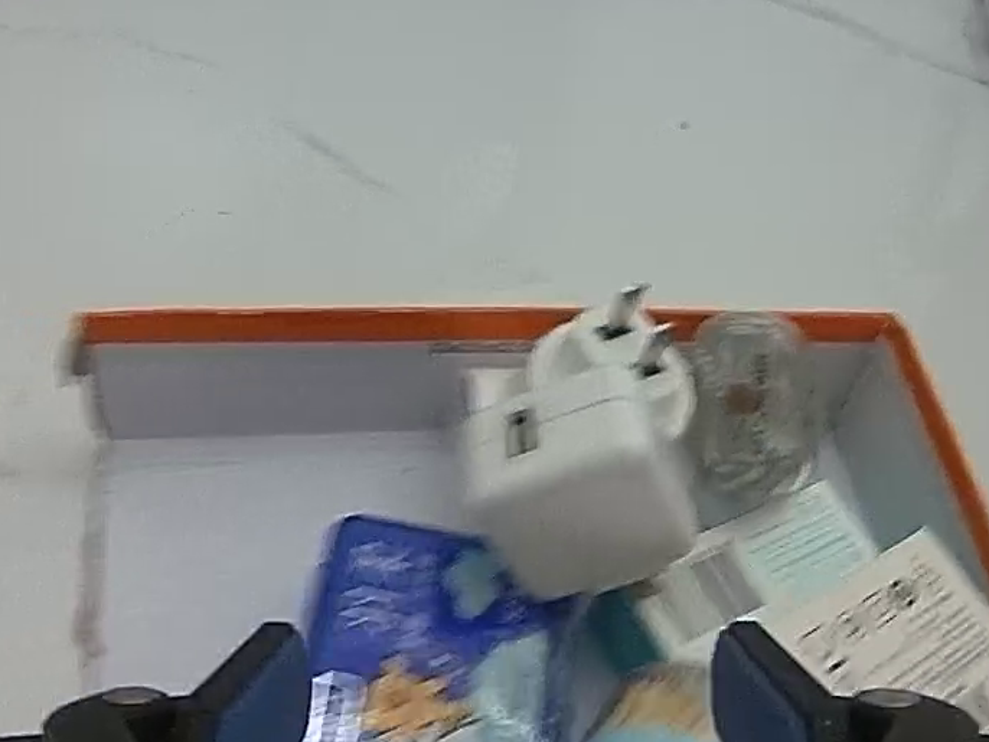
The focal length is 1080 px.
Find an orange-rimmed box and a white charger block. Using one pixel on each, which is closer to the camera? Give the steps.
Orange-rimmed box: pixel (248, 427), depth ≈ 28.7 cm
White charger block: pixel (577, 493), depth ≈ 21.2 cm
Depths: 21.2 < 28.7
Closer to the camera: white charger block
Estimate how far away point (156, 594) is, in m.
0.26
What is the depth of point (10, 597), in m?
0.25
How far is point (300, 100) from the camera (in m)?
0.39
